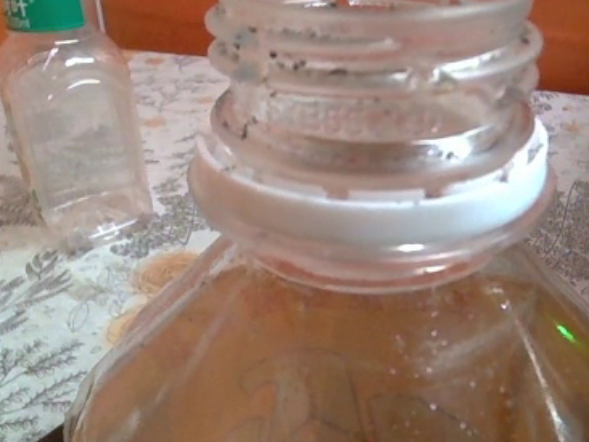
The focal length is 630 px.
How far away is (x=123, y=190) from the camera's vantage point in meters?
0.354

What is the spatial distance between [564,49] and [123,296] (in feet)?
1.528

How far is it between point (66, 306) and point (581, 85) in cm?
49.8

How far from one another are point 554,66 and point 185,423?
23.40 inches

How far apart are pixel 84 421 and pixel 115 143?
0.278 meters

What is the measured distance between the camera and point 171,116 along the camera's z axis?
51.7 cm

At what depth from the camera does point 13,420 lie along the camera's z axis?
9.93 inches

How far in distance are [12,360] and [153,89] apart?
34.5 centimetres

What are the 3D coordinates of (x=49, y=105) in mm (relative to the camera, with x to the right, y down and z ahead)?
(-118, -56, 314)

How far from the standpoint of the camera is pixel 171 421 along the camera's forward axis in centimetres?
7.3

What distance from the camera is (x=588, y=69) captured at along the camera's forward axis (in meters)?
0.568

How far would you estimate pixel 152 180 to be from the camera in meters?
0.422

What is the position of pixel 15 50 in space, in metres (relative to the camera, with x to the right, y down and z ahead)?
(-0.133, -0.082, 0.310)

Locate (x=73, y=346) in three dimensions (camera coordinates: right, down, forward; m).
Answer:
(-0.096, 0.055, 0.286)

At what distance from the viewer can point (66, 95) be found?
0.313m

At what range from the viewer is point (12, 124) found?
33.3 centimetres

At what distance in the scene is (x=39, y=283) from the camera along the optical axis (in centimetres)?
32.7

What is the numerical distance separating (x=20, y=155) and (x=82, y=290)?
8.2 centimetres
